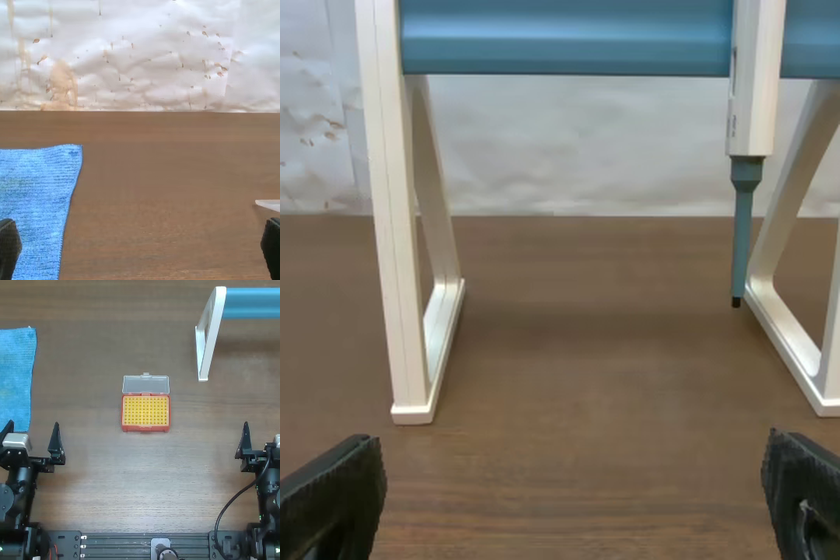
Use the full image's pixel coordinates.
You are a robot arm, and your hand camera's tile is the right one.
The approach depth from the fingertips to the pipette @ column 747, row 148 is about 0.19 m.
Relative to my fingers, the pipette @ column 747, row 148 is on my right.
